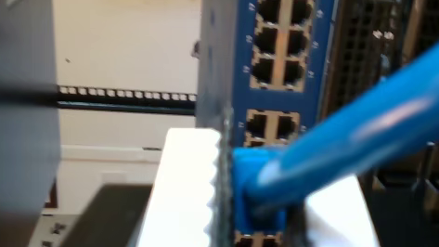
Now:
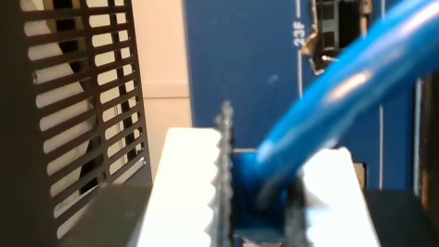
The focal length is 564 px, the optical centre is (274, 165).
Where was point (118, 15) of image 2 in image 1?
out of view
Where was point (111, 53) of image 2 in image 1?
out of view
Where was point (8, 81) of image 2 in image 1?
out of view
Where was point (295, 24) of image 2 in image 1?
out of view
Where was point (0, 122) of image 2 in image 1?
out of view
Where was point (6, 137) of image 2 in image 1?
out of view
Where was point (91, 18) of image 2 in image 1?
out of view
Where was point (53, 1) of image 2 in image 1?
out of view
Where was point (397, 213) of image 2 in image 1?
on the gripper
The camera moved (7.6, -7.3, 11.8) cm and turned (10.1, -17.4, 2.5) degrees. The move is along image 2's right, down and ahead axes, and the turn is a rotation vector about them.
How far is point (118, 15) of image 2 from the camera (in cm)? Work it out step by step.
In image 1: out of view, so can't triangulate
Depth ≈ 47.4 cm
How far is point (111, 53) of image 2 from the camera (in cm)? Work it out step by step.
In image 1: out of view, so can't triangulate
Depth ≈ 45.7 cm
